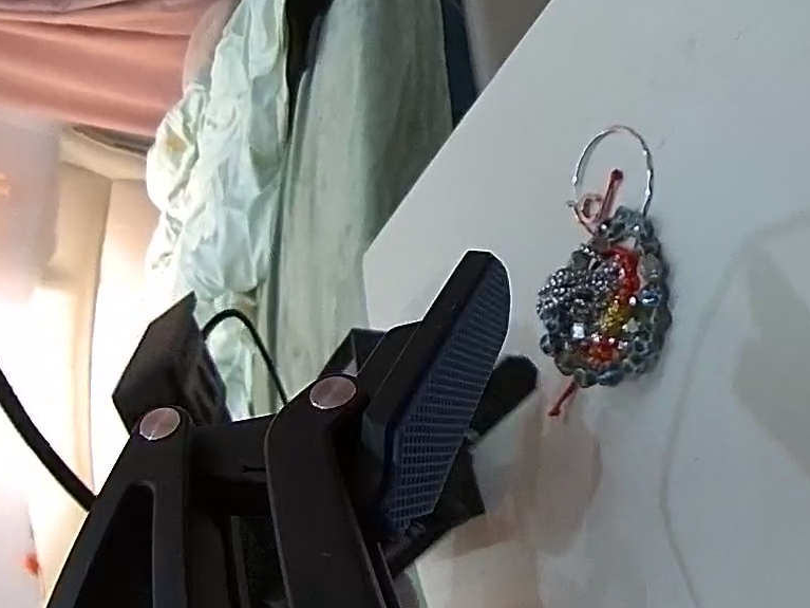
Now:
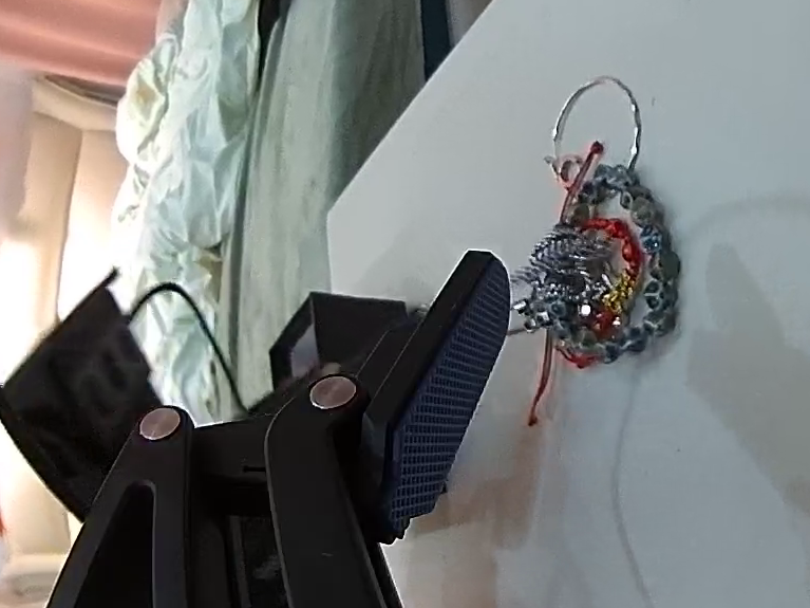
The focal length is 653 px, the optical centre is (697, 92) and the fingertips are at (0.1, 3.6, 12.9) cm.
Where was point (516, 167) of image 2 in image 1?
[539, 207]
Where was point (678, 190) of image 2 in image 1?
[688, 226]
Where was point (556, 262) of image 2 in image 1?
[572, 292]
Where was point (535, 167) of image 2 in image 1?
[558, 210]
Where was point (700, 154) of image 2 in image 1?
[708, 194]
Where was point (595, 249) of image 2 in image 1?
[610, 279]
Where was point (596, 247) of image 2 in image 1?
[611, 278]
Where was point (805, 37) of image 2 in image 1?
[799, 79]
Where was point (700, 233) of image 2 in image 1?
[711, 267]
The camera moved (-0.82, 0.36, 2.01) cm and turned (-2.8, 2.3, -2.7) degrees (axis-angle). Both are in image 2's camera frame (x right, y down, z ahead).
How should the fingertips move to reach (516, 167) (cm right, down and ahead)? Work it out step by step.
Same point in image 1: (539, 207)
Lens distortion: small
Corrected for the turn = (539, 207) rotated by (2.8, -2.3, 2.7) degrees = (508, 167)
Shift in x = 508 - 516 = -8 px, too small to triangulate
Estimated depth: about 28.9 cm
Right of the camera: about -8.2 cm
Down from the camera: about 3.4 cm
From the fingertips = (right, down, depth) - fingertips = (-8.2, 3.4, 28.9) - (0.1, 3.6, 12.9) = (-8.3, -0.2, 16.0) cm
If I closed now, would that point be between the fingertips? no
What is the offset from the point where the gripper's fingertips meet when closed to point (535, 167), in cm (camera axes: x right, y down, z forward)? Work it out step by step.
Same point in image 1: (558, 210)
Lens distortion: small
Corrected for the turn = (558, 210) rotated by (2.8, -2.3, 2.7) degrees = (527, 171)
Shift in x = 527 - 535 = -8 px, too small to triangulate
Estimated depth: about 27.8 cm
Right of the camera: about -7.1 cm
Down from the camera: about 3.3 cm
From the fingertips = (right, down, depth) - fingertips = (-7.1, 3.3, 27.8) - (0.1, 3.6, 12.9) = (-7.2, -0.3, 14.9) cm
If I closed now, would that point be between the fingertips? no
